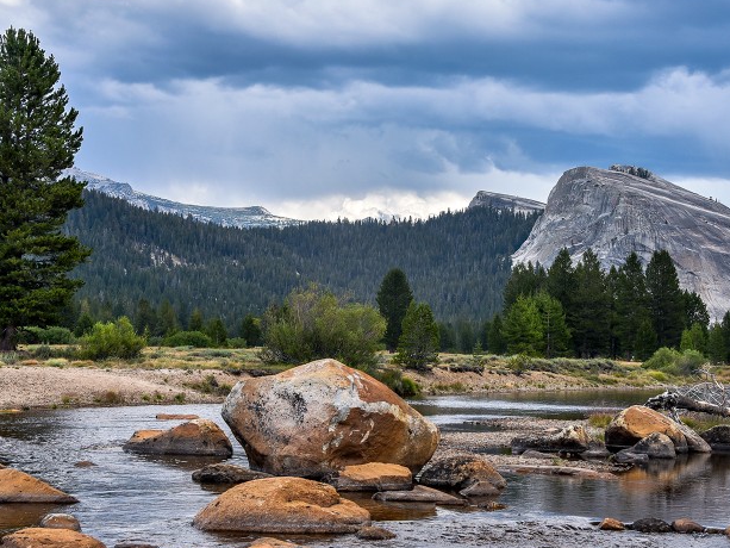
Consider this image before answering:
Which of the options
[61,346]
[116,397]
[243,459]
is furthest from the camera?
[61,346]

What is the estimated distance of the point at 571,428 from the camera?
116ft

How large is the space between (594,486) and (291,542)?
458 inches

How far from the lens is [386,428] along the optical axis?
88.7ft

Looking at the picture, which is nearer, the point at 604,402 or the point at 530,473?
the point at 530,473

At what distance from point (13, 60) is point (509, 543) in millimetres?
54950

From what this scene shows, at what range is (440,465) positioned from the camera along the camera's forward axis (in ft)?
87.6

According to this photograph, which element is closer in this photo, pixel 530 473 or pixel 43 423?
pixel 530 473

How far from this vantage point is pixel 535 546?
58.9ft

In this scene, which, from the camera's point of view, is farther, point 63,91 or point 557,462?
point 63,91

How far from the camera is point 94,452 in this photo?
30959mm

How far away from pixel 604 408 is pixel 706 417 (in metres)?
12.1

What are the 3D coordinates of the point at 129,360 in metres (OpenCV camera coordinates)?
(-17.52, 6.45, 69.72)

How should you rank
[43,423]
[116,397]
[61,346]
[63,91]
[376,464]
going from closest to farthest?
[376,464] < [43,423] < [116,397] < [63,91] < [61,346]

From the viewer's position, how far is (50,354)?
69405 mm

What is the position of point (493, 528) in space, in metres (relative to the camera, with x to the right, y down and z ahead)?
(2.82, 5.57, 19.84)

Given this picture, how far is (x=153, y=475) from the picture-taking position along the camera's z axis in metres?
26.4

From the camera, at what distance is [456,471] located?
85.2ft

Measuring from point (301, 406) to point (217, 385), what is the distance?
34706 millimetres

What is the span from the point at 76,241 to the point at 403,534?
49.6 meters

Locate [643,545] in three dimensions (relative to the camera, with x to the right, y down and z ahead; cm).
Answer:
(565, 550, 1813)

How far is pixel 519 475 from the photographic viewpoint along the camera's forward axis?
28.1 metres

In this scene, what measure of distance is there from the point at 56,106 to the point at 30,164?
15.7ft
